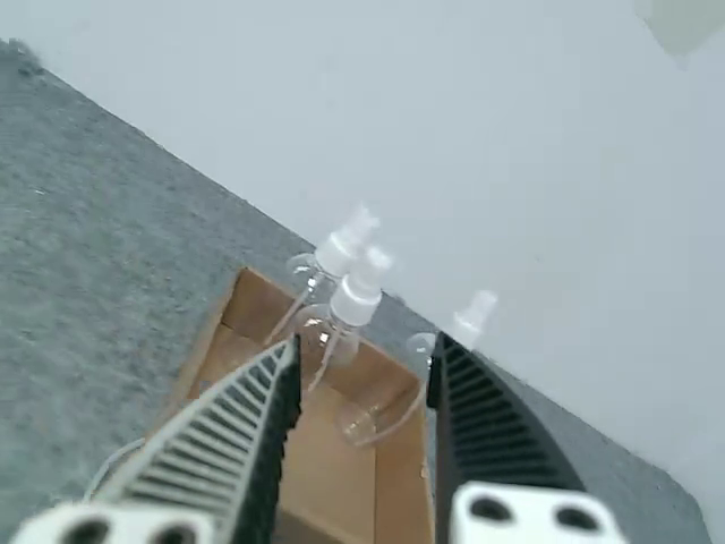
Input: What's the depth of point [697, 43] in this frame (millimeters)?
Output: 487 mm.
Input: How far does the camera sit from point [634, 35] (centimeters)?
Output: 49.0 cm.
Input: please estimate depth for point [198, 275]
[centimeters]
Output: 46.3 cm.
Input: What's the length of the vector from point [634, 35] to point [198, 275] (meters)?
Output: 0.470 m.
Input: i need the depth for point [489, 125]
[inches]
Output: 21.7 in.
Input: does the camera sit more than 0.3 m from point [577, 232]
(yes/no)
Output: Yes.
